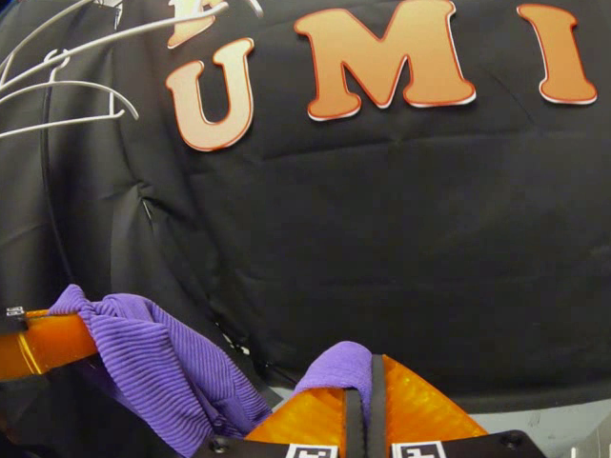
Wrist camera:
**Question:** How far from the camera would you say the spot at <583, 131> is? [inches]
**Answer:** ~17.3 in

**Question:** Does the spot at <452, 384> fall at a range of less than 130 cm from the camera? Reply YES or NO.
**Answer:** YES

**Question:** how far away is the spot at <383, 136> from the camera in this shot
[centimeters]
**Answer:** ~62.0 cm

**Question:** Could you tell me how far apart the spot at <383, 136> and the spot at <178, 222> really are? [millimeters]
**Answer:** ~727 mm

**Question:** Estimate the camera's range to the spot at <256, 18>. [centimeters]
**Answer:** ~61.0 cm

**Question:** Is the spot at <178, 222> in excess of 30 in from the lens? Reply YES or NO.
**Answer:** YES

